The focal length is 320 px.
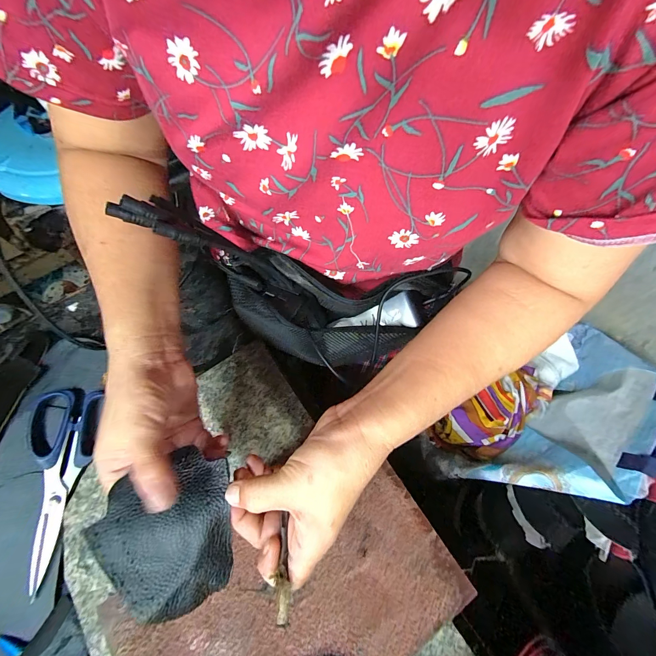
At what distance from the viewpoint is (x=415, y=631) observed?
26.6cm

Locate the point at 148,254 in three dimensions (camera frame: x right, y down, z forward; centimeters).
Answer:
(-15.5, -6.3, 27.3)

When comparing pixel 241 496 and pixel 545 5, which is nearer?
pixel 545 5

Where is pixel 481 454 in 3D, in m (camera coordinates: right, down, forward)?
(0.235, 0.195, 0.485)

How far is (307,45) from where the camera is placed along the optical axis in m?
0.142

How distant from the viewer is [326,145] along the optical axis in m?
0.181

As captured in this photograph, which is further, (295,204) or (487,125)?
(295,204)

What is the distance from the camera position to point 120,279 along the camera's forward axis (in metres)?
0.252

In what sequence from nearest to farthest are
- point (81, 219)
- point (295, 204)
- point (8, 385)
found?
point (295, 204)
point (81, 219)
point (8, 385)

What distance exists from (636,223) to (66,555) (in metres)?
0.518

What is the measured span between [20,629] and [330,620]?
0.288 m

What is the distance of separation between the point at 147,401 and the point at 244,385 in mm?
149

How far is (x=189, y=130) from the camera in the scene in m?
0.204

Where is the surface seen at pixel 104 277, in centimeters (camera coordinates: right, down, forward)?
(-17.9, -4.0, 25.3)

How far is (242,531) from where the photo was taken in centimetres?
22.0

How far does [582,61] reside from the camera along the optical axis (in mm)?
122

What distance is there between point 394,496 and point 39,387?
1.336 feet

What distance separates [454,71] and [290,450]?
0.329 m

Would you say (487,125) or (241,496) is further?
(241,496)

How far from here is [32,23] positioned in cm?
18.1

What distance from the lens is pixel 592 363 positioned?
1.714ft

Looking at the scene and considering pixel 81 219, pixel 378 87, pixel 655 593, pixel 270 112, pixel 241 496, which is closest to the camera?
pixel 378 87

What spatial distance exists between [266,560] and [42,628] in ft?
0.900
